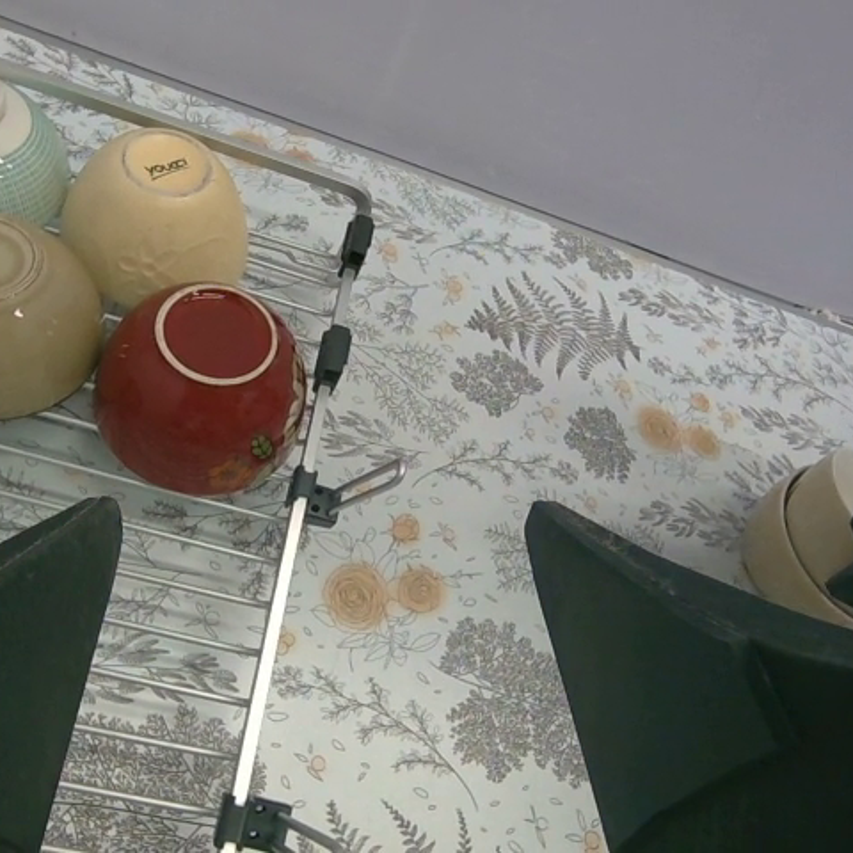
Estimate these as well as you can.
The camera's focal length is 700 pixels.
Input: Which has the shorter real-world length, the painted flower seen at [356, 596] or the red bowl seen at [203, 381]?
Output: painted flower
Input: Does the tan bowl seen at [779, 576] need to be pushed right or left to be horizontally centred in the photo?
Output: left
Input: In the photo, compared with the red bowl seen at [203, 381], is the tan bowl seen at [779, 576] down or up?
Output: down
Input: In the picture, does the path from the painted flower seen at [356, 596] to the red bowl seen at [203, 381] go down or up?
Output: up
